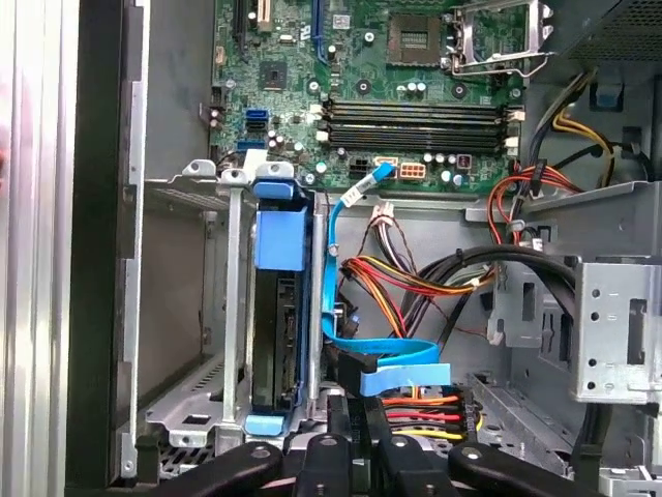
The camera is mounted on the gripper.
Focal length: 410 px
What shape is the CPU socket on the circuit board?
The CPU socket is roughly square.
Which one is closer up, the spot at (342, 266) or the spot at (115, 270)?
the spot at (115, 270)
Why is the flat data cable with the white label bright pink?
It isn't pink; it's blue.
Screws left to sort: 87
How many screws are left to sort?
87 screws
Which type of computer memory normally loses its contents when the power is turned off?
RAM
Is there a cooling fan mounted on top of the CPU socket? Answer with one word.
No
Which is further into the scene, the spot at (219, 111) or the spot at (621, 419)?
the spot at (219, 111)
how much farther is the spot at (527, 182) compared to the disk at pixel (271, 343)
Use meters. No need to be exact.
approximately 0.12m
